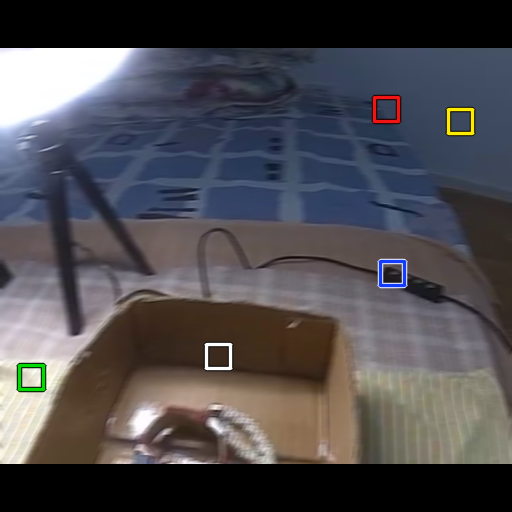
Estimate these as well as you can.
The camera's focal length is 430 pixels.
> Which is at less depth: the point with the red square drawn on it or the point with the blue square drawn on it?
the point with the blue square drawn on it
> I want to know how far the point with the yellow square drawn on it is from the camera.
approximately 147.3 centimeters
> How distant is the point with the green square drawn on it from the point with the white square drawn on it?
approximately 16.1 centimeters
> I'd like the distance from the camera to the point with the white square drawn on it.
approximately 32.5 centimeters
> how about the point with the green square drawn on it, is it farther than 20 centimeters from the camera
yes
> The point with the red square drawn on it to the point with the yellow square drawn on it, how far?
approximately 30.6 centimeters
